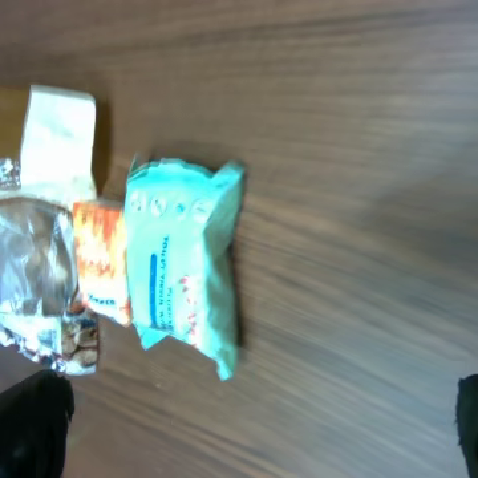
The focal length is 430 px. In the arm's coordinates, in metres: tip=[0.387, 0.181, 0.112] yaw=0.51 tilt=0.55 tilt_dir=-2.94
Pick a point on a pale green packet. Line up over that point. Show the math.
Pale green packet: at (183, 198)
Where the gripper would land: (407, 252)
Offset right in the picture ≈ -0.114 m
Offset up in the picture ≈ 0.017 m
Picture right, in the arm's axes = (cos(yaw), sin(yaw)) = (cos(0.51), sin(0.51)) = (0.873, 0.488)
Picture up, in the arm's axes = (-sin(yaw), cos(yaw)) = (-0.488, 0.873)
Move = offset right · picture right + offset up · picture up = -0.114 · (0.873, 0.488) + 0.017 · (-0.488, 0.873) = (-0.108, -0.041) m
New position = tip + move = (0.387, 0.181) + (-0.108, -0.041) = (0.279, 0.140) m
Distance to move = √((-0.108)² + (-0.041)²) = 0.116 m
Lined up before the move (within 0.02 m)? 0.116 ≥ 0.02, so no
